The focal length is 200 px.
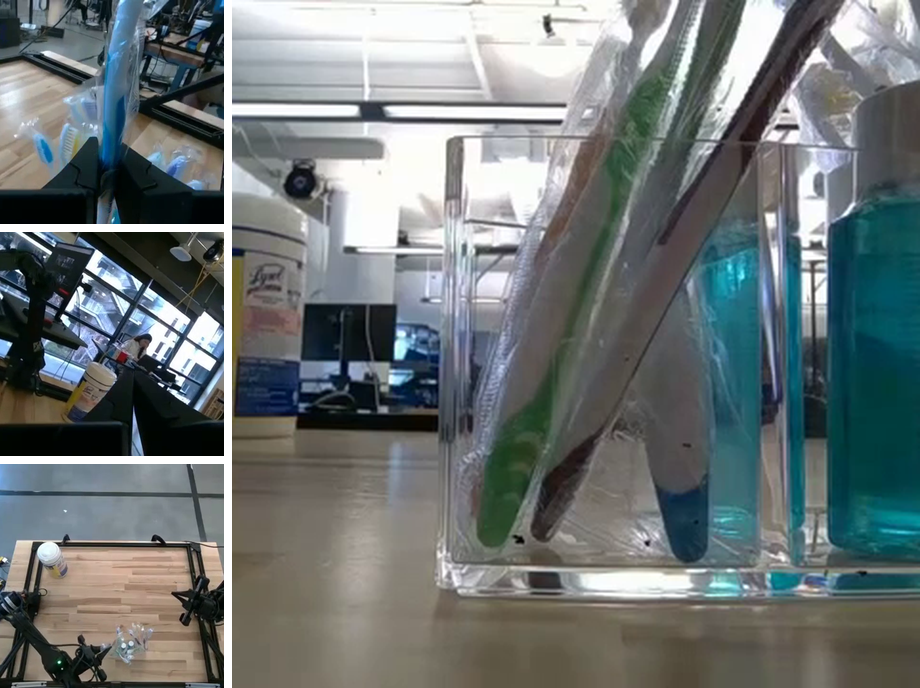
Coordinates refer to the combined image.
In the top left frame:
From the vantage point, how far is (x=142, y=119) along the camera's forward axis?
0.58m

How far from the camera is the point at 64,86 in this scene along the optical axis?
64.2 cm

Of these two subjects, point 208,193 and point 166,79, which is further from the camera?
point 166,79

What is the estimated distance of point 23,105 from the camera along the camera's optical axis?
1.622 ft

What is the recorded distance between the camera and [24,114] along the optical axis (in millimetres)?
464

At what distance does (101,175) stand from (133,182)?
1.9cm

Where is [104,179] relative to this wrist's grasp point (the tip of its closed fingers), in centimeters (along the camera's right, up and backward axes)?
(0.2, -0.7, 3.0)

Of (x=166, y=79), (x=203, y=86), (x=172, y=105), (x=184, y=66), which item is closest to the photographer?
(x=203, y=86)

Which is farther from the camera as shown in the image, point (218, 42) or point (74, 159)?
point (218, 42)

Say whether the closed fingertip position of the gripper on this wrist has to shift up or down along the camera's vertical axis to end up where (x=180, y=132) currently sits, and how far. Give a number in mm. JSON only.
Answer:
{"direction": "down", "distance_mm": 36}

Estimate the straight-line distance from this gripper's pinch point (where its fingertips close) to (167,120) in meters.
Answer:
0.50

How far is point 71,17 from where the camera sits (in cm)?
495.3

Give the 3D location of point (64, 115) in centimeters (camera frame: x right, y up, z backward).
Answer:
(-12.0, -1.0, -49.9)

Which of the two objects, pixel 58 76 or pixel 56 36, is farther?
pixel 56 36

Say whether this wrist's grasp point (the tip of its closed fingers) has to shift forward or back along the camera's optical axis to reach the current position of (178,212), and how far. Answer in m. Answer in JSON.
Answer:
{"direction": "back", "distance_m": 0.069}

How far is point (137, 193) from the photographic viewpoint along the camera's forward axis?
62mm

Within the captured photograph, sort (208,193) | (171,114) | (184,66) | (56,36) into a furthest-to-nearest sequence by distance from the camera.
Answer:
(56,36) → (184,66) → (171,114) → (208,193)

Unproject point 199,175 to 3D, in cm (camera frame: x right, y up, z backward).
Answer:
(17.7, -13.0, -43.8)

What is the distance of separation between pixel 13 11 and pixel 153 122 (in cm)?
411.6

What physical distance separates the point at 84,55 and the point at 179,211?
3852 millimetres

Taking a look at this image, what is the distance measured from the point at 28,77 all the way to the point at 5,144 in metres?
0.32

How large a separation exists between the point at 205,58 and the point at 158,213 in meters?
1.72

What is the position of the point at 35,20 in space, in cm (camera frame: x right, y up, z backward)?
(-169.9, 203.7, -426.2)

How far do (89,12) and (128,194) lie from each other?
217.73 inches

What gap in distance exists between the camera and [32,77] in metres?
0.64

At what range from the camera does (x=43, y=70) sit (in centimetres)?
71.7

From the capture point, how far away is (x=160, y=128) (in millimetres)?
559
